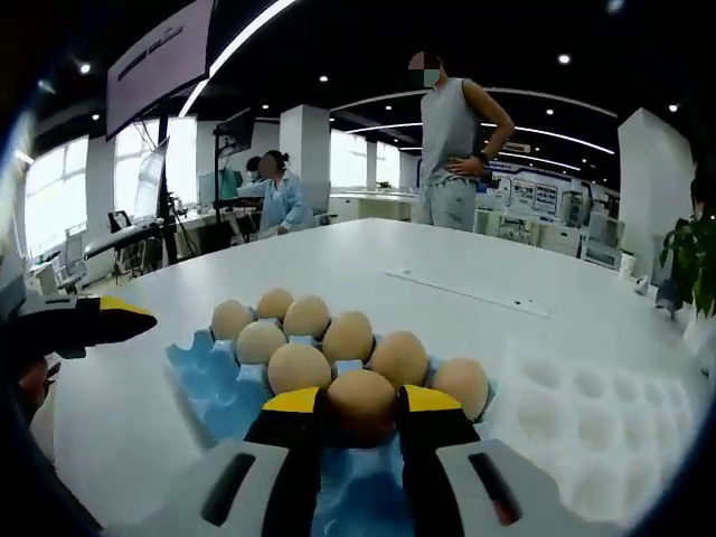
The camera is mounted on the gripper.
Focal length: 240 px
camera to the spot at 179,184 distance pls
=> Approximately 312.9 cm.
Is the spot at 383,207 at a shallower depth than the spot at 264,141? Answer yes or no.
=> Yes.
the spot at 462,293 vs the spot at 356,320, which is further away
=> The spot at 462,293.
What's the depth of the spot at 273,290 in this frame?
=> Approximately 23.3 cm.
What depth would a depth sensor at the camera report for the spot at 480,389?
=> Approximately 12.2 cm.
dist the spot at 480,389 to the spot at 273,290?
=> Approximately 20.7 cm.
